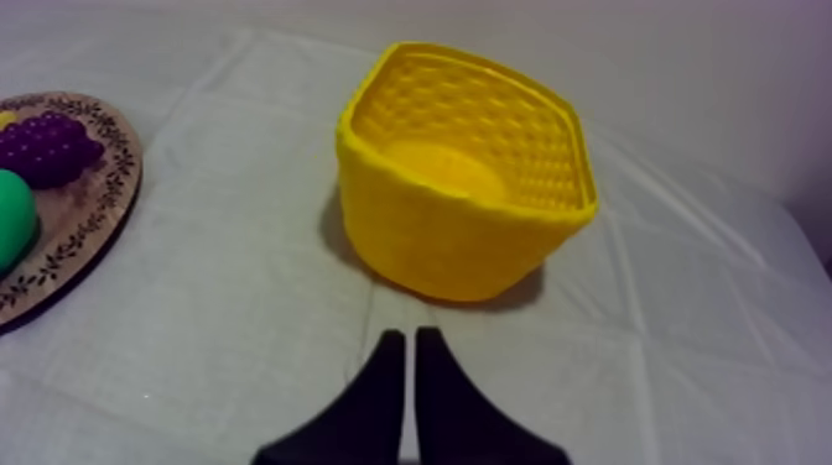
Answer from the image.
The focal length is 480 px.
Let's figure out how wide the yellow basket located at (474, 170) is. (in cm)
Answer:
16
